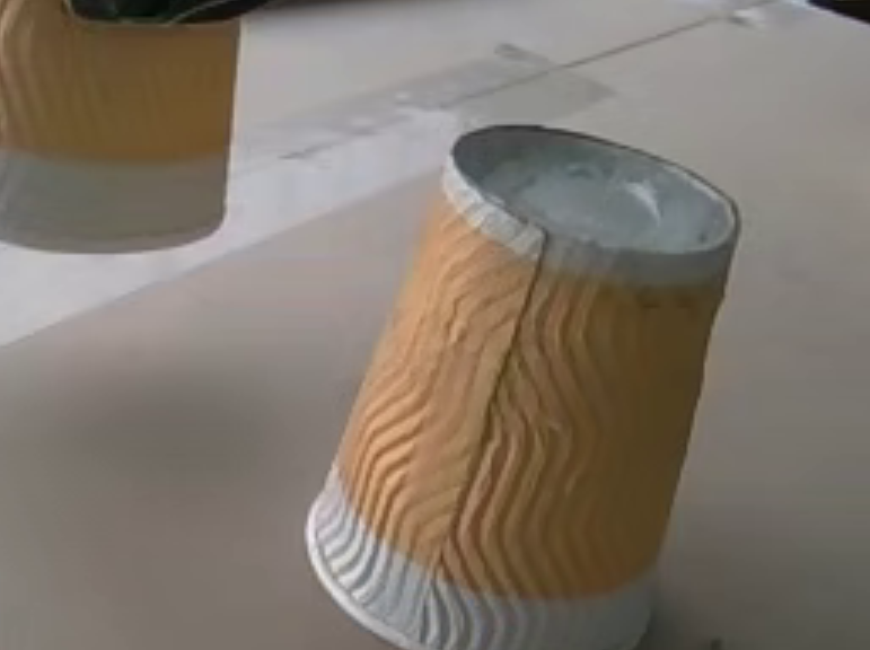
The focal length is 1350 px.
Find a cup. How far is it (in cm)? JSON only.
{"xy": [492, 509], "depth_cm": 22.7}
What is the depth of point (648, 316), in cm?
20.9
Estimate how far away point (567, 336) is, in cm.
21.0
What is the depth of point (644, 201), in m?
0.225
